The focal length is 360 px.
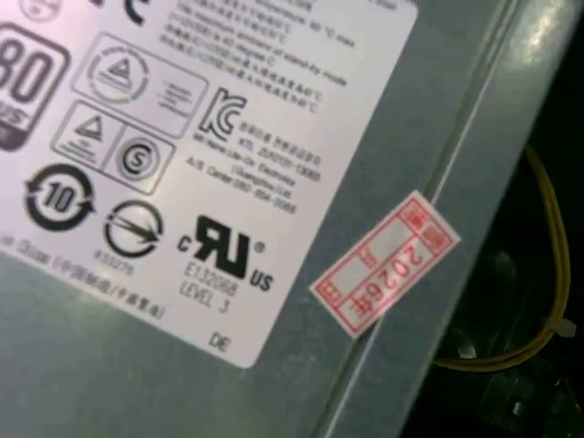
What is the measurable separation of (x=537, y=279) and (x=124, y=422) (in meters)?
0.21

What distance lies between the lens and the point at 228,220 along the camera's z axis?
3.7 cm

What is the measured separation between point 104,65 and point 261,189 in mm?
21

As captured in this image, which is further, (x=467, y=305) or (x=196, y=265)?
(x=467, y=305)

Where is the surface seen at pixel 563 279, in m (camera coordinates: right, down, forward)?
(0.081, 0.017, 0.107)

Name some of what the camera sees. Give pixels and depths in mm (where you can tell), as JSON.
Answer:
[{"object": "red-and-white sticker", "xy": [383, 264], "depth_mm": 37}, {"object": "grey metal power-supply box", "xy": [109, 383], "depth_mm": 35}, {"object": "thin yellow cable", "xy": [561, 273]}]

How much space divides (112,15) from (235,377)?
4.0 centimetres

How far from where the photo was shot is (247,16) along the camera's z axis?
0.04m

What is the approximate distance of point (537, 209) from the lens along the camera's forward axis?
0.19m

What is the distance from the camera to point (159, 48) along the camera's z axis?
0.125 feet

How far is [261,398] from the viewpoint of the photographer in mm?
35

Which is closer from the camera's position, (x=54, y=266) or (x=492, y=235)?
(x=54, y=266)

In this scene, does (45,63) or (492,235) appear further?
(492,235)

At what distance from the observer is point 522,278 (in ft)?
0.63

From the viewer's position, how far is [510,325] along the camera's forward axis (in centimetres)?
18.7

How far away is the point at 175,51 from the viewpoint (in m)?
0.04

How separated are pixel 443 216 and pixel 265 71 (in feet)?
0.08

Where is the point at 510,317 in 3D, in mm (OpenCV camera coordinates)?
(115, 49, 188)
